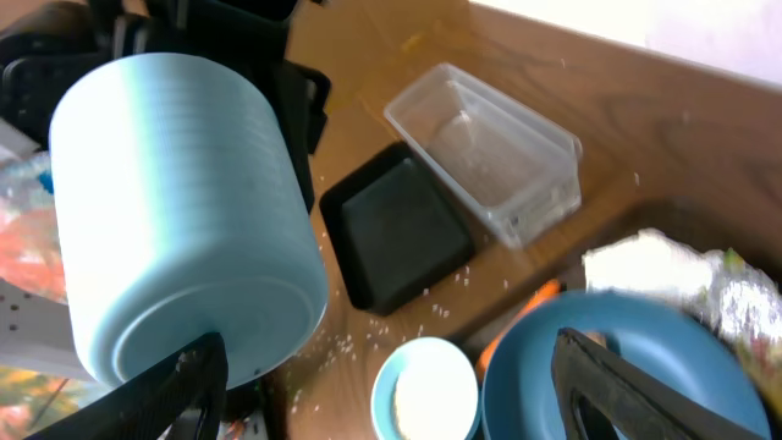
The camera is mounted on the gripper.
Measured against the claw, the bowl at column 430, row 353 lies right.
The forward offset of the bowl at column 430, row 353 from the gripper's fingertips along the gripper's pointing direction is 26.2 centimetres.
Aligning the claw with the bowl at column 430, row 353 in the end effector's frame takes 4.6 centimetres to the right and 24.4 centimetres down.
